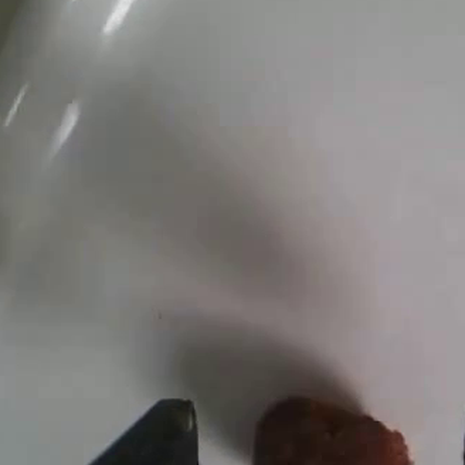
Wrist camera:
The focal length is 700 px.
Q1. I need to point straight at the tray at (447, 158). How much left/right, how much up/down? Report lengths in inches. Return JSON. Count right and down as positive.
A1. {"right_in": 0.9, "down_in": -1.7}

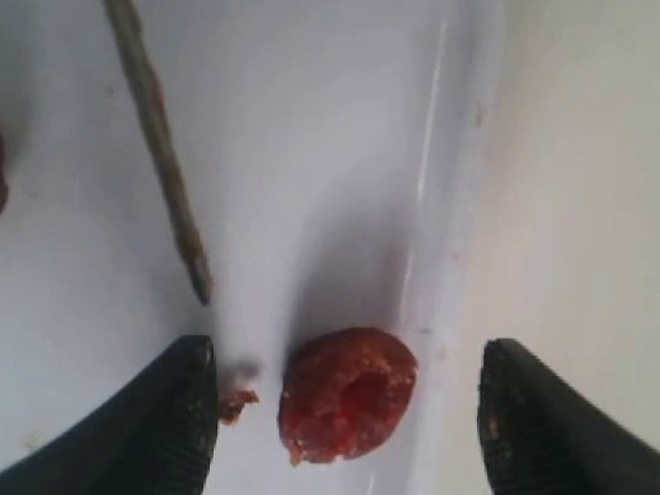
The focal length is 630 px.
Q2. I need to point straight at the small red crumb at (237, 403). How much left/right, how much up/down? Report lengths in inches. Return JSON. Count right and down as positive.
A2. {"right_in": -1.0, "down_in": 0.4}

